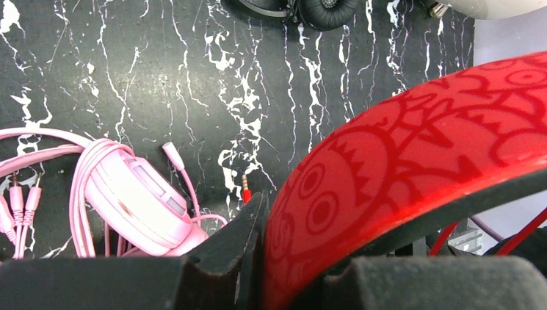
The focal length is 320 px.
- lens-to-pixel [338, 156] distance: 0.073 m.
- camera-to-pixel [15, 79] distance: 0.281 m.
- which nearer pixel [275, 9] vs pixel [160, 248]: Pixel [160, 248].
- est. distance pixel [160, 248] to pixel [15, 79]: 0.196 m.
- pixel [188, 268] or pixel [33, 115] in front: Pixel [188, 268].
